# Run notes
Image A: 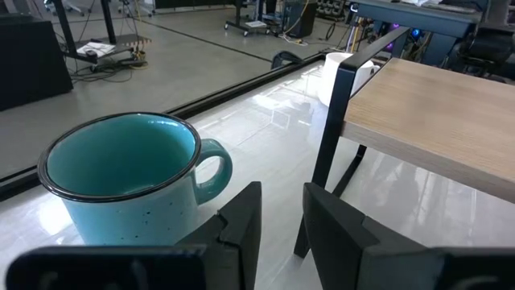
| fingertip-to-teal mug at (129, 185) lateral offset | 13.8 cm left |
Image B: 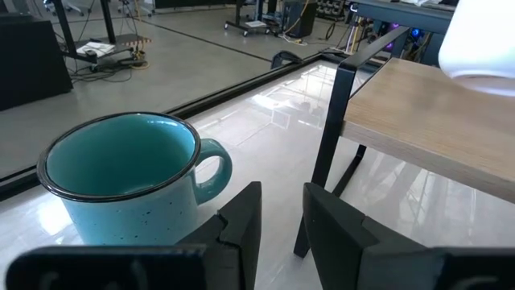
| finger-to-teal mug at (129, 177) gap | 19.6 cm |
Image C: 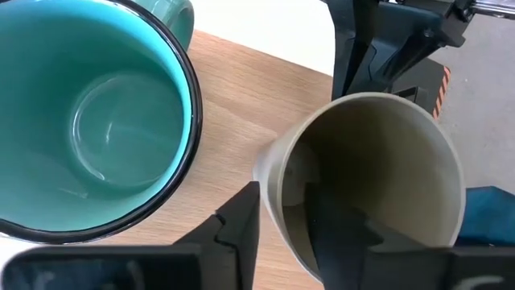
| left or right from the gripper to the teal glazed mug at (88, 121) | left |
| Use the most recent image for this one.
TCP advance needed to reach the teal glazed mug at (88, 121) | 9.3 cm |
